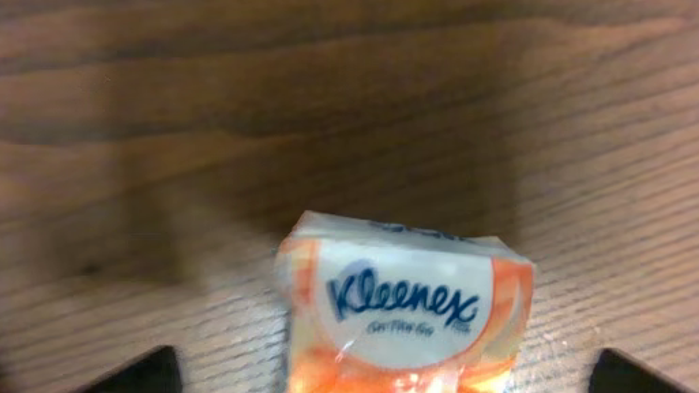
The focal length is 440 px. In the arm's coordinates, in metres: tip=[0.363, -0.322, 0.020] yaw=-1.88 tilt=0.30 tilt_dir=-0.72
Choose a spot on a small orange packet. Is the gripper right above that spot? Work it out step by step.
Small orange packet: at (410, 296)
Going straight down, the gripper lands at: (377, 373)
Error right in the image ≈ 0.005 m
Error up in the image ≈ 0.020 m
Image right, in the arm's axes = (cos(yaw), sin(yaw)) = (cos(-1.88), sin(-1.88)) = (-0.304, -0.953)
Image up, in the arm's axes = (-sin(yaw), cos(yaw)) = (0.953, -0.304)
Move = error right × image right + error up × image up = 0.005 × (-0.304, -0.953) + 0.020 × (0.953, -0.304) = (0.018, -0.011) m
Target = tip + move = (0.363, -0.322) + (0.018, -0.011) = (0.381, -0.333) m
Length of the move = √(0.018² + (-0.011)²) = 0.021 m
Lined up (within 0.02 m)? 0.021 ≥ 0.02, so no
